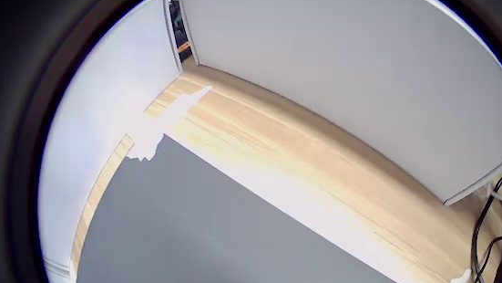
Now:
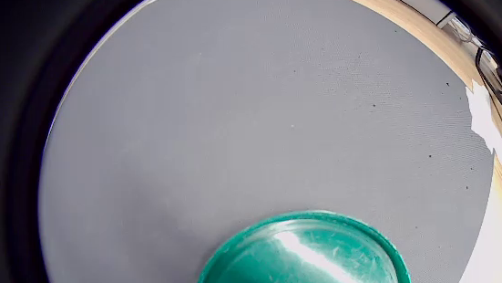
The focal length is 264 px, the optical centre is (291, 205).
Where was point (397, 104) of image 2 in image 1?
out of view
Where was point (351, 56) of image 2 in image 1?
out of view
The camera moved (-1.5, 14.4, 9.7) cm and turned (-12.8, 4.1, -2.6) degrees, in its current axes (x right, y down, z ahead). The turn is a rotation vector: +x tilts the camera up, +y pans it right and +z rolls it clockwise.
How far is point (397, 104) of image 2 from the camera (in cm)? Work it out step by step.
In image 1: out of view, so can't triangulate
Depth by eye ~ 10.0 cm
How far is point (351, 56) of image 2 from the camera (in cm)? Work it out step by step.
In image 1: out of view, so can't triangulate
Depth by eye ~ 10.0 cm
